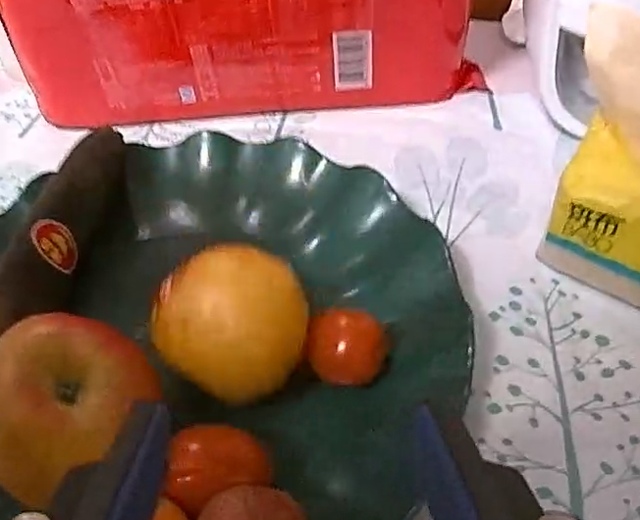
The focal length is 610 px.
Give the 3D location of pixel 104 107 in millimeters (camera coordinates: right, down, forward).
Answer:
(-135, -97, 353)

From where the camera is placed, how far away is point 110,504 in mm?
82

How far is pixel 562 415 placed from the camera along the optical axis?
0.21 metres

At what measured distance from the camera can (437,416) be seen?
111 mm

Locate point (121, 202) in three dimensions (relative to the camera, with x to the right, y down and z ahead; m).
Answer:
(-0.099, -0.029, 0.286)

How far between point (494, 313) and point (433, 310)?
0.04 m

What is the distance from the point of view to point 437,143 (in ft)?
1.10

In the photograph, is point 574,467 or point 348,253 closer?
point 574,467

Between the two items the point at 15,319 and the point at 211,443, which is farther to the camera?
the point at 15,319

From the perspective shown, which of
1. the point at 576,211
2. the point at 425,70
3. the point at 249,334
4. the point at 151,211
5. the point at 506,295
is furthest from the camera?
the point at 425,70

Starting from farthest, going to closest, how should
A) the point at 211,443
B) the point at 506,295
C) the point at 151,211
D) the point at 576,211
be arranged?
the point at 151,211, the point at 506,295, the point at 576,211, the point at 211,443

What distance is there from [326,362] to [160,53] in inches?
8.39

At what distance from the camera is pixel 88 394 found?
0.16 metres

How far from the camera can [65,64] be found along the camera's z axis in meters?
0.32

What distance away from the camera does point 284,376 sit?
203 millimetres

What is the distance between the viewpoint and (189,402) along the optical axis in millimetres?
214

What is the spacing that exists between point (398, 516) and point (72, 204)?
195 millimetres

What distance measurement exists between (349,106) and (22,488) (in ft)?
0.94

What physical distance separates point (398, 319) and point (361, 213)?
0.06 metres

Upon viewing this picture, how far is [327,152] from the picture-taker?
1.101 feet

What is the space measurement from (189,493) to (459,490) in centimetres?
10.2

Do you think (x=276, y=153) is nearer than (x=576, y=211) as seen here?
No

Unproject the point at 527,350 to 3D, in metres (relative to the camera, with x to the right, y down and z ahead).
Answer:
(0.085, 0.037, 0.232)
